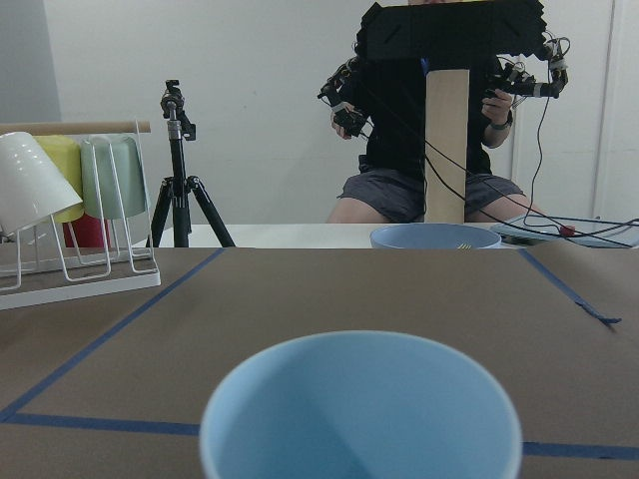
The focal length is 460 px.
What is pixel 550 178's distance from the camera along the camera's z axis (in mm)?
2403

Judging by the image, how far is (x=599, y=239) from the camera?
3.050ft

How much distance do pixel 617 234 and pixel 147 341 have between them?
38.46 inches

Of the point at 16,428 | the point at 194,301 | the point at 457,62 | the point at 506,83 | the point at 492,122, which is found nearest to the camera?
the point at 16,428

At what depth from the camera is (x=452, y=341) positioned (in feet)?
1.161

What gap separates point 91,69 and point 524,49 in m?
2.237

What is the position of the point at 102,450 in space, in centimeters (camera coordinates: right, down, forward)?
(-11.4, 10.9, 24.3)

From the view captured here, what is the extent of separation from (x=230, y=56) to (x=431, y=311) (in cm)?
230.3

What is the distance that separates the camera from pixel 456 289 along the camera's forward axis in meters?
0.465

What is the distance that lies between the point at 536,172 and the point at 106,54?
2.313 metres

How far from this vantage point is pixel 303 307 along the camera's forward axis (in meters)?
0.430

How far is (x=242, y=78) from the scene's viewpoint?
7.938 ft

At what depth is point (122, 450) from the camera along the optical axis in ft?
0.794

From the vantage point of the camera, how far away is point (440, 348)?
206mm

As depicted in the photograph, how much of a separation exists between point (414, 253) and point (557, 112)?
7.020ft

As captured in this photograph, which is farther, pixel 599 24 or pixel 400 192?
pixel 599 24

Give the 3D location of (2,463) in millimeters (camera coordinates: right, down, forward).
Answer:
(-161, 113, 234)

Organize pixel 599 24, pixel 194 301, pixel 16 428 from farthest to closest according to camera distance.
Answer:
pixel 599 24 > pixel 194 301 > pixel 16 428

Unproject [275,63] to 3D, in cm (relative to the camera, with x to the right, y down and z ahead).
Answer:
(-23.1, -92.1, 238.8)

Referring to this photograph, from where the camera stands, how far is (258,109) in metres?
2.451

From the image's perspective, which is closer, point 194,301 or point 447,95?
point 194,301

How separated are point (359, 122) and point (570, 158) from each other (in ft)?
4.824

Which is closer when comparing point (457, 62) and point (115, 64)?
point (457, 62)
